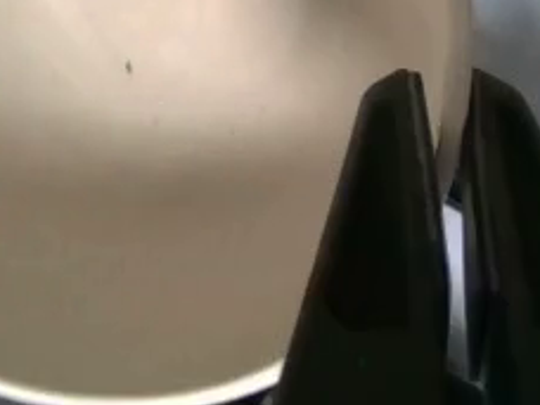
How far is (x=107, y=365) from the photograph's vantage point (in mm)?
157

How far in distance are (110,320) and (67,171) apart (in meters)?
0.040

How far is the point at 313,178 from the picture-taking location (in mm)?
162

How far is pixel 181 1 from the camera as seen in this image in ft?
0.590

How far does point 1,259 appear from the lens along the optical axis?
0.174 metres

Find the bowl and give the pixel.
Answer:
(55, 22)

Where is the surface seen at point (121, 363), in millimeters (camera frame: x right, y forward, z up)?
(-27, 157, -30)

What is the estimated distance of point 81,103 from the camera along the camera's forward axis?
19.1 centimetres

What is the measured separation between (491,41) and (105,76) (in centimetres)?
55.7

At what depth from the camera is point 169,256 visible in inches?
6.70

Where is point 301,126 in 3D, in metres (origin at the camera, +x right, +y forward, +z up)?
(0.007, 0.167, 0.016)

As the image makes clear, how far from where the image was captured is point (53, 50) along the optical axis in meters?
0.193

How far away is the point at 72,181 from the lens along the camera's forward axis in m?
0.184
